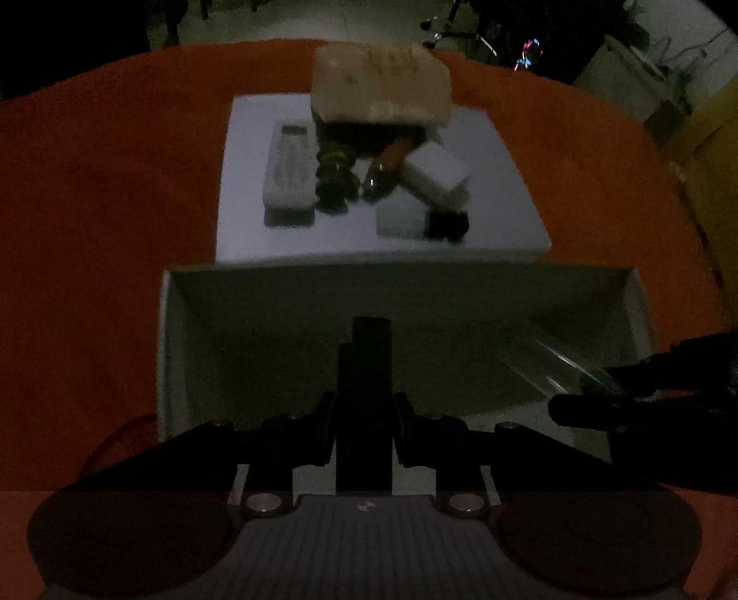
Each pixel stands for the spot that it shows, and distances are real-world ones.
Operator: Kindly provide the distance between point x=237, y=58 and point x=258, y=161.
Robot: about 32.8 centimeters
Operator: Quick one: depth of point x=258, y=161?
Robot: about 31.4 centimeters
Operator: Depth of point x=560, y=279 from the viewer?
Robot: about 23.4 centimeters
